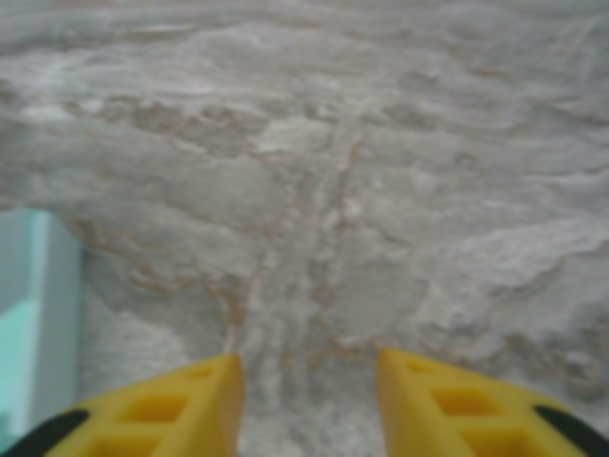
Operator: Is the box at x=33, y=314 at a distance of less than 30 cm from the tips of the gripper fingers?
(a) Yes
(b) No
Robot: (a)
